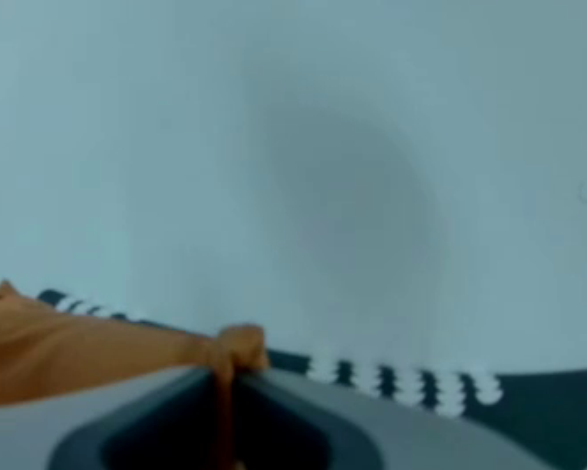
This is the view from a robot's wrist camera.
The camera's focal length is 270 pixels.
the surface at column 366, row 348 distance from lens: 42.0 cm
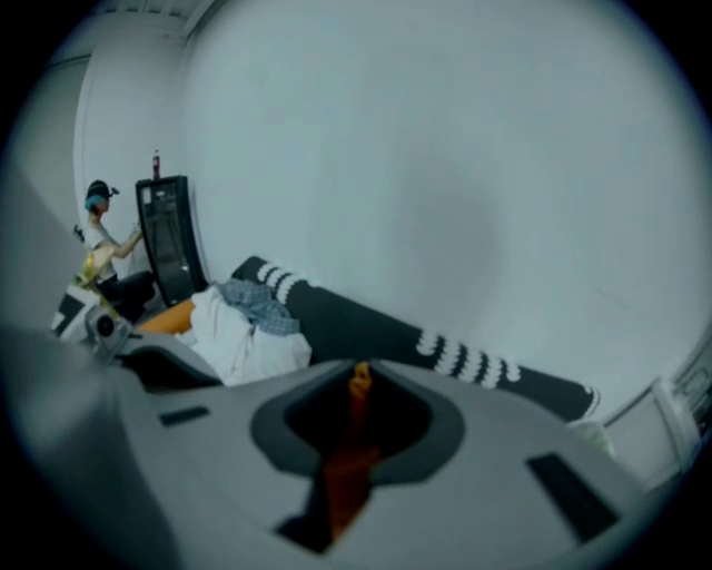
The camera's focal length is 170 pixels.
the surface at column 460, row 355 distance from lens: 37.5 cm
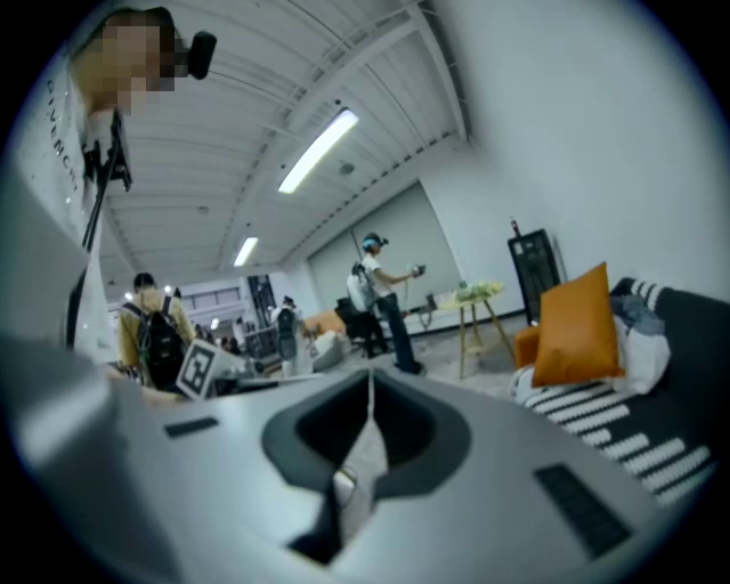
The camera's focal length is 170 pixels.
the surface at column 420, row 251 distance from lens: 282.3 cm
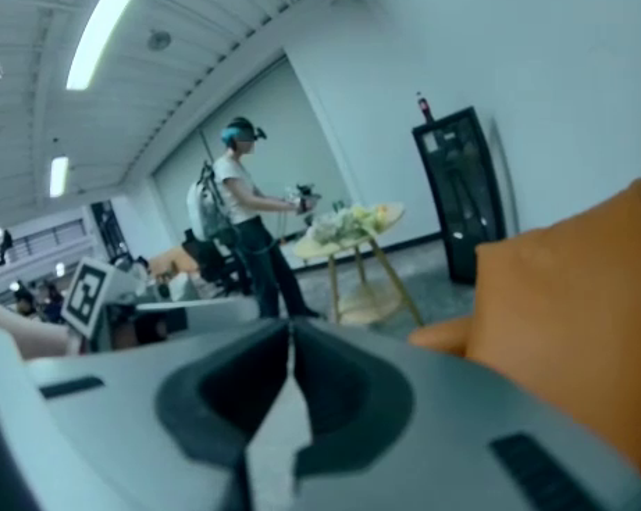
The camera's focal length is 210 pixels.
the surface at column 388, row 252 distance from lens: 224.0 cm
